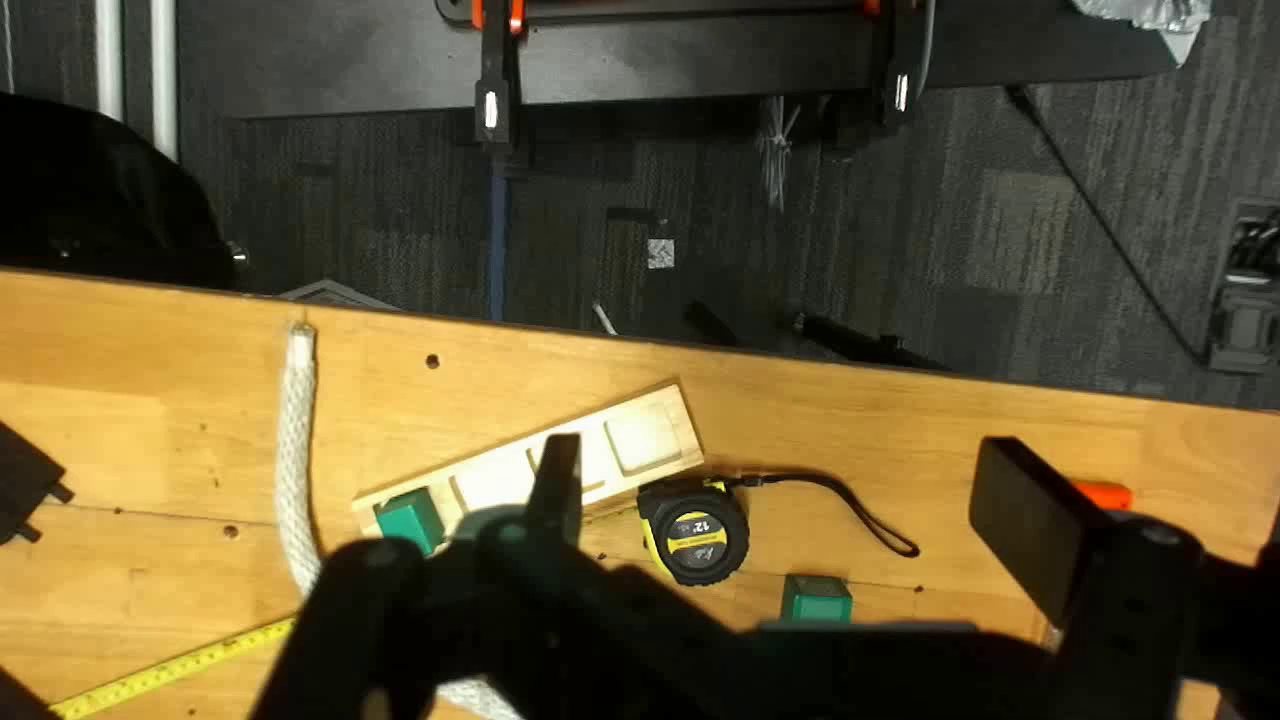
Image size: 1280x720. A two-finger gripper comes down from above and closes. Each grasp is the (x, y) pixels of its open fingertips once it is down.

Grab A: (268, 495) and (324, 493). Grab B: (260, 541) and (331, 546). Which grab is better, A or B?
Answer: A

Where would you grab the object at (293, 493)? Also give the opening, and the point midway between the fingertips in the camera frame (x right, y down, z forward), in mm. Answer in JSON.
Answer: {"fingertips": [[265, 446], [329, 449]], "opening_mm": 39, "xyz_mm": [-212, 52, 453]}

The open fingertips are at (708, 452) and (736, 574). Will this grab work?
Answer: Yes

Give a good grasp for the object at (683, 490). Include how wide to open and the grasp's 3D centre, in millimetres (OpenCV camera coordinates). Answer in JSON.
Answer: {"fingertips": [[625, 527], [759, 502]], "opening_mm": 86, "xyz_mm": [32, 95, 462]}

